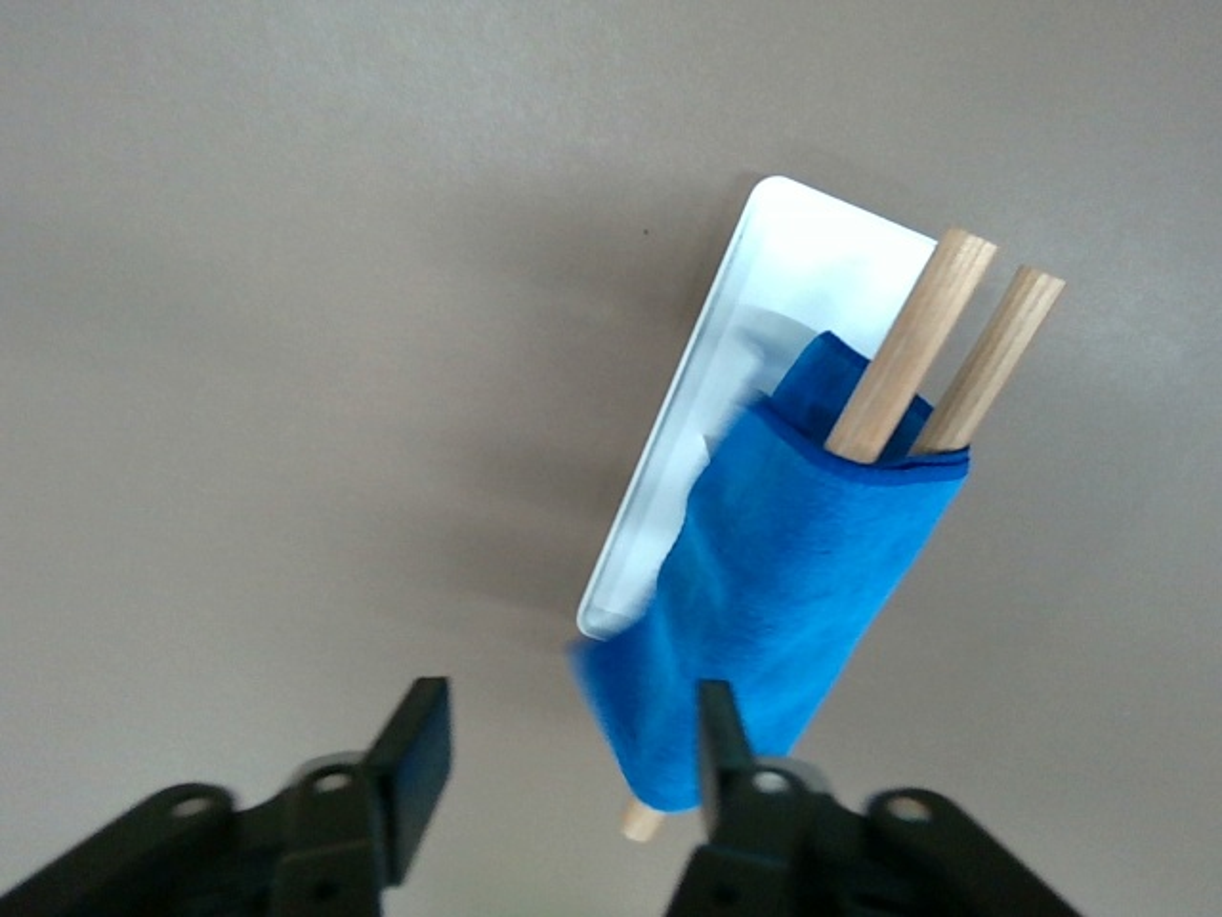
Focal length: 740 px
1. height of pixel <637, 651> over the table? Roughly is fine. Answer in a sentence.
It's 93 millimetres up.
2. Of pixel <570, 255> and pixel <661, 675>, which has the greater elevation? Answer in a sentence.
Pixel <661, 675> is higher.
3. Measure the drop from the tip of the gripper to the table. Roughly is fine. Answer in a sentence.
The drop is 209 millimetres.
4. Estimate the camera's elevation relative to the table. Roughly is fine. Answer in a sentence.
It's 338 millimetres up.
